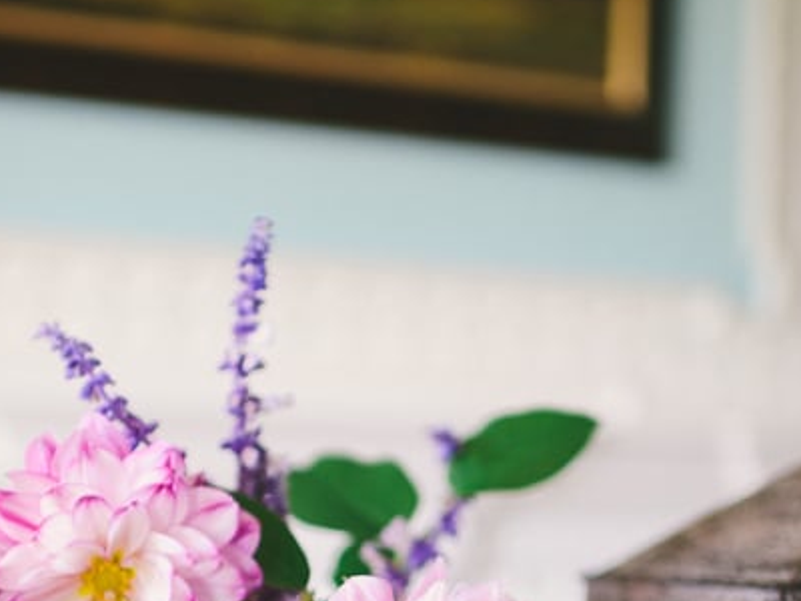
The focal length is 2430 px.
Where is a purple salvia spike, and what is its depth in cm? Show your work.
Position in the image: (243, 373)
Opposite edges: (253, 223), (253, 499)
Size in the image = 499 - 223 = 276 px
True size ≈ 8.5 cm
Distance = focal length · true size / size in the image = 2430 · 8.5 / 276 = 74.8 cm
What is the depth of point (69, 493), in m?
0.695
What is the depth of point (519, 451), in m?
0.827
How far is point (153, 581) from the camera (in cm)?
69.3
